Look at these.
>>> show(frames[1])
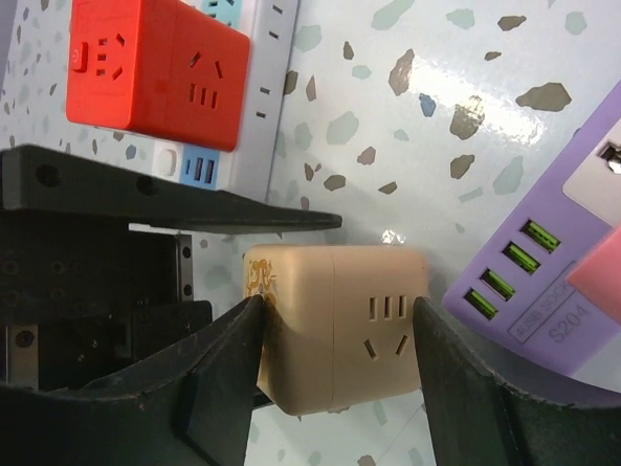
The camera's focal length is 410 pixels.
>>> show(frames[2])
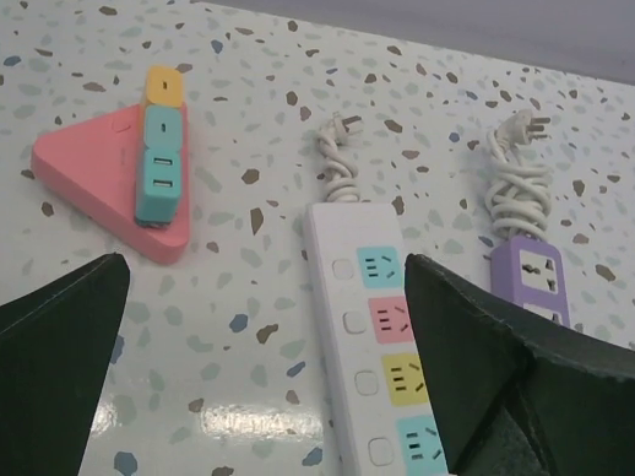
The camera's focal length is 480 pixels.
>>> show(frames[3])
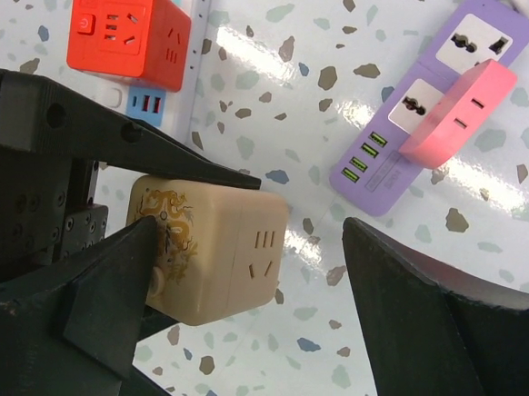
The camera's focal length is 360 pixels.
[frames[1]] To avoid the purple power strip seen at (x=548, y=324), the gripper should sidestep left.
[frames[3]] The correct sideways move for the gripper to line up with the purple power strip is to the right.
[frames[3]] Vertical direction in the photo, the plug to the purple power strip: down.
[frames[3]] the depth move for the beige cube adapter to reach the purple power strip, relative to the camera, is farther
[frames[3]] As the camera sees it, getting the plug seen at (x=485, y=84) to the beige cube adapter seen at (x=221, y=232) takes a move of 131 mm left, 70 mm down and 41 mm back.
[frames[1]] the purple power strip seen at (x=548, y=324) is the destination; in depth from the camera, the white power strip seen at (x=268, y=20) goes closer
